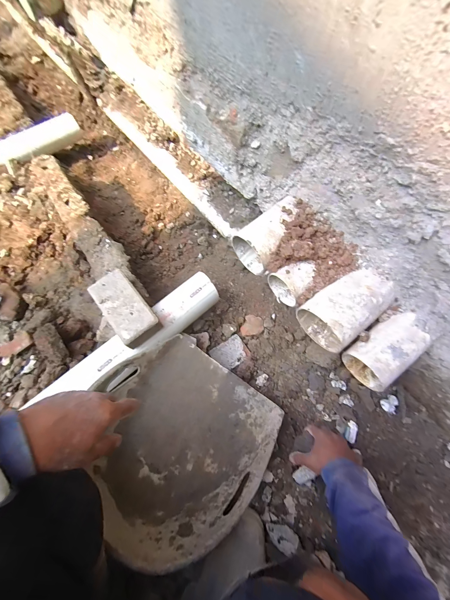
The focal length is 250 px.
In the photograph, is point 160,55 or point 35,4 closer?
point 160,55

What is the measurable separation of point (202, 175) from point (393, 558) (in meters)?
1.153

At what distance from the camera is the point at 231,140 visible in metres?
0.641

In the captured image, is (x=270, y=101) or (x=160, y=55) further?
(x=160, y=55)

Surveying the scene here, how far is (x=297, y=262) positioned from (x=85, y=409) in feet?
1.484

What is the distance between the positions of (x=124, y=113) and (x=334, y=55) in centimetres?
127.9

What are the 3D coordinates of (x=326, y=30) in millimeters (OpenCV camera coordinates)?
(152, -403, 369)

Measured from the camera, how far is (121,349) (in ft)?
2.215

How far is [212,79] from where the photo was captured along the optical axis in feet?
2.063

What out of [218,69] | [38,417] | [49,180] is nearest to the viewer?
[38,417]

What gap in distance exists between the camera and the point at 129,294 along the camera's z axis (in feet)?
2.195

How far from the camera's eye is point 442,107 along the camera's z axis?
0.322 metres

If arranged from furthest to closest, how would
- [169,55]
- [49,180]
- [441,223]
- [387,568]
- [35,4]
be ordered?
1. [35,4]
2. [49,180]
3. [169,55]
4. [441,223]
5. [387,568]

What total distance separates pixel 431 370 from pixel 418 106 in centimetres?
48.2

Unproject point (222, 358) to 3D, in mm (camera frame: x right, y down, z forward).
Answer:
(-7, 187, 790)

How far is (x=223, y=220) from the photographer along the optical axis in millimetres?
956

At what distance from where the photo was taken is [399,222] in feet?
1.454

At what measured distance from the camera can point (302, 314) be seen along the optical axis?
1.810ft

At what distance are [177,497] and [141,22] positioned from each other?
1.259 metres

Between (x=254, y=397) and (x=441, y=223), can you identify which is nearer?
(x=441, y=223)

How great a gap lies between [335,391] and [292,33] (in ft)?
2.435

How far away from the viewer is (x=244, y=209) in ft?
2.911

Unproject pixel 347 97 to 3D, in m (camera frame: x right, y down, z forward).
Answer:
(0.203, -0.335, 0.407)
